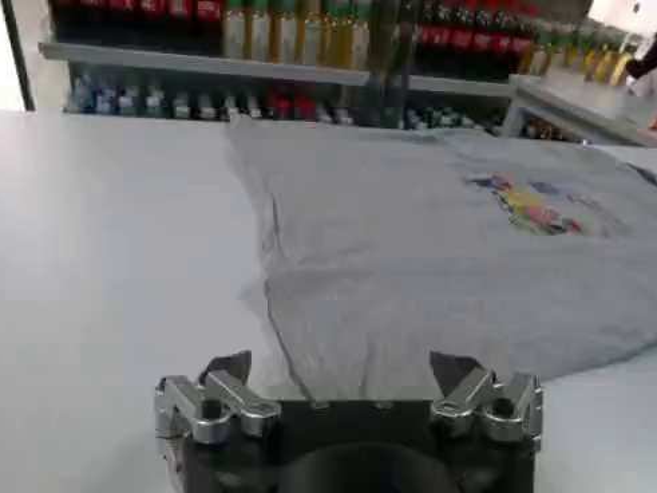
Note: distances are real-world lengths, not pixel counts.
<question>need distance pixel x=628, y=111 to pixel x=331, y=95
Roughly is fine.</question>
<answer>About 0.87 meters, straight-line.</answer>
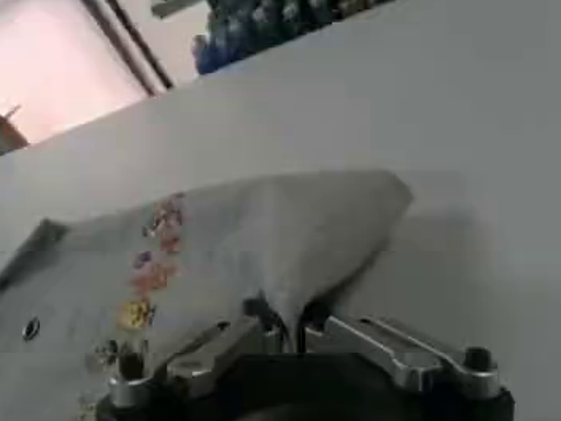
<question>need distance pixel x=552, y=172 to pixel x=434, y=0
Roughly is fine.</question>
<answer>About 0.24 meters, straight-line.</answer>
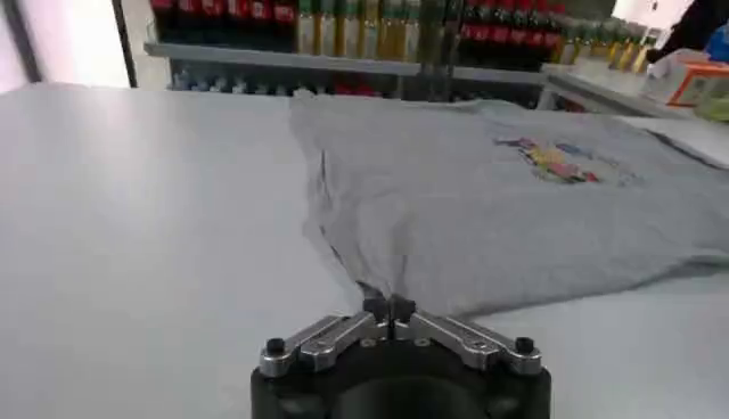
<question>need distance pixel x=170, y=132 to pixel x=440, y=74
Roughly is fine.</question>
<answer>About 1.03 meters, straight-line.</answer>
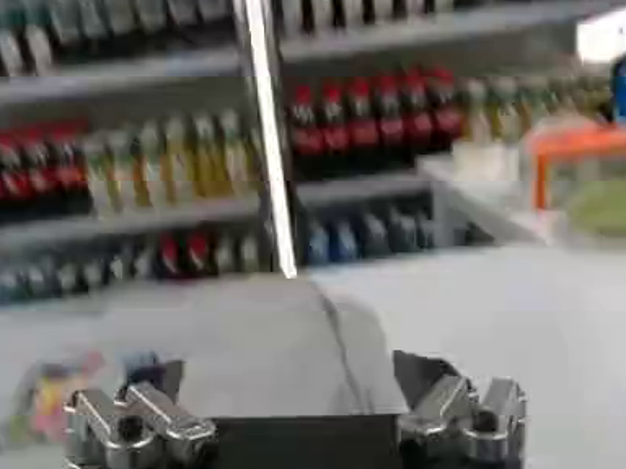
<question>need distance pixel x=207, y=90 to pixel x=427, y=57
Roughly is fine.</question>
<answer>About 0.52 meters, straight-line.</answer>
